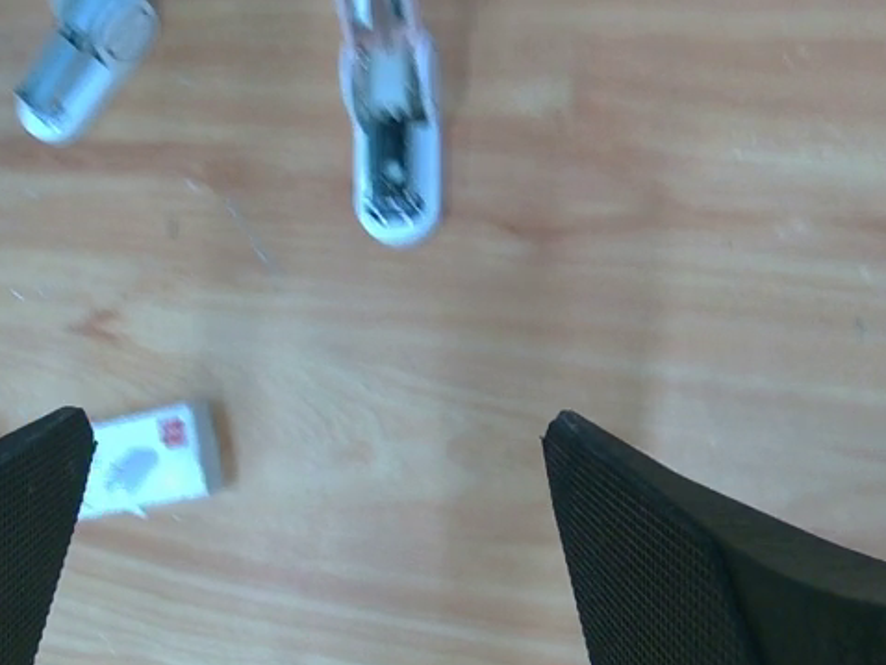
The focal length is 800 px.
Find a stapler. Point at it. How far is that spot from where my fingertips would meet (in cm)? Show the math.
Where the fingertips would meet: at (315, 426), depth ≈ 14.9 cm
Stapler: at (95, 49), depth ≈ 28.8 cm
Ahead = object depth − fingertip depth = 28.8 − 14.9 = 13.9 cm
Right of the fingertips ≈ -8.5 cm
Down from the fingertips ≈ -11.8 cm
Distance = √(ahead² + right² + down²) = √(13.9² + (-8.5)² + (-11.8)²) = 20.1 cm
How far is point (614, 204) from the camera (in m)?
0.25
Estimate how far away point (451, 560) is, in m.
0.26
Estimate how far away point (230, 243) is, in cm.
28.6
